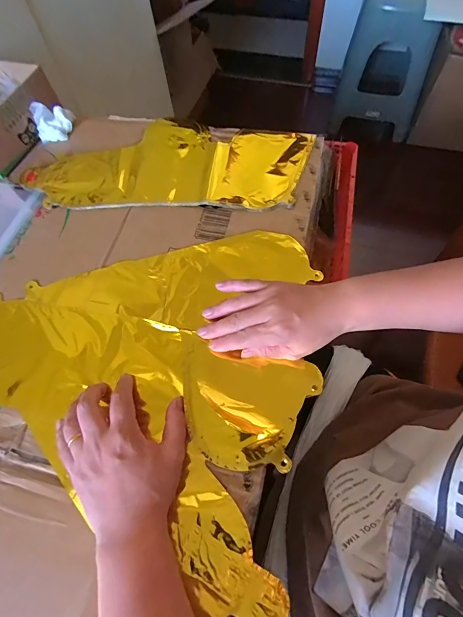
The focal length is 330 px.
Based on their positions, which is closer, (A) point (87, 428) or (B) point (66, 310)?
(A) point (87, 428)

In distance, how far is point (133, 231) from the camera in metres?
0.451

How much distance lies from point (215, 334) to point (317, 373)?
0.380 feet

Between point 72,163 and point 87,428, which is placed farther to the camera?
point 72,163

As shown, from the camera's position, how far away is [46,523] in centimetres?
29.9

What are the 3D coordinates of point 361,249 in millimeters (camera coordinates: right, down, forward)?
(556, -251, 1404)

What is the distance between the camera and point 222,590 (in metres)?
0.272

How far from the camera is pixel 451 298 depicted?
31.6 centimetres

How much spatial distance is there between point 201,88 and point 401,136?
108.0cm

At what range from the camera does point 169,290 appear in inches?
15.83

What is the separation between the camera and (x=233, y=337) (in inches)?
13.47

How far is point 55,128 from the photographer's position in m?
0.538

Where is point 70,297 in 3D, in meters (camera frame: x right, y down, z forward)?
(-0.195, -0.013, 0.399)

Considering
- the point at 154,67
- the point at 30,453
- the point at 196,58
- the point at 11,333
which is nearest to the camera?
the point at 30,453

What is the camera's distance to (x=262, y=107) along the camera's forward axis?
6.127 ft

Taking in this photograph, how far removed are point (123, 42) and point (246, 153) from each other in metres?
1.321

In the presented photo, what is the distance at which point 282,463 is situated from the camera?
0.314 metres

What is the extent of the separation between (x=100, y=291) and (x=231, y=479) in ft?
0.843

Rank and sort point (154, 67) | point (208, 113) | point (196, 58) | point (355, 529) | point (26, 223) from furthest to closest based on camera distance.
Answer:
point (208, 113)
point (196, 58)
point (154, 67)
point (26, 223)
point (355, 529)

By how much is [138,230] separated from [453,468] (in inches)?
16.41

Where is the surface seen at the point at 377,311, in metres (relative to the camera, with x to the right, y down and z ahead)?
(0.147, 0.003, 0.332)

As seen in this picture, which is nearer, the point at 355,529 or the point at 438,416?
the point at 355,529

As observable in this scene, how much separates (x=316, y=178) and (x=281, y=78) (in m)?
1.702
